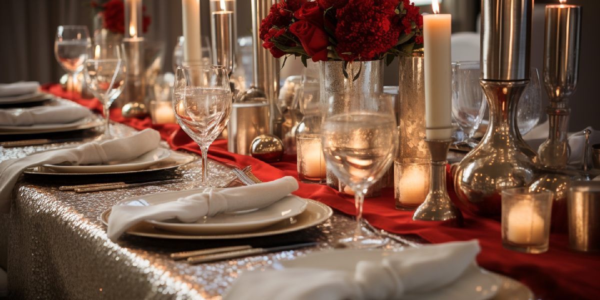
1. If I drew a straight line from the stacked plate located at (x=230, y=222) to the empty wine glass located at (x=360, y=151), how long would it be (meters)?
0.22m or so.
2. Please determine how far apart the mercury glass vase located at (x=496, y=154) and the white folded napkin located at (x=201, y=204) are. [meters]
It's about 0.40m.
3. What's the distance to the white dinner plate located at (x=278, y=228) from the camera position (meters)?
Somewhere near 1.31m.
4. Along its longest axis, how long is the white dinner plate located at (x=278, y=228) (meters)?
Around 0.29m long.
5. how long the mercury glass vase located at (x=496, y=154) is (meters)?
Approximately 0.18m.
6. Hey, how wide's the empty wine glass located at (x=360, y=151) (meters)?
Best guess: 0.09m.
7. Need the stacked plate located at (x=230, y=222)'s length. [meters]
It's about 0.30m long.
